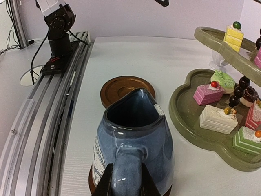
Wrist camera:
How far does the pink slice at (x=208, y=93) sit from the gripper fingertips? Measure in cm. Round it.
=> 23 cm
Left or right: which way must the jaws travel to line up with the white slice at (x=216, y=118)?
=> right
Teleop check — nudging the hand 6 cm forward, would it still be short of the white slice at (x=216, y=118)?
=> yes
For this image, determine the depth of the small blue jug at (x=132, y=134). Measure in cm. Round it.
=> 9 cm
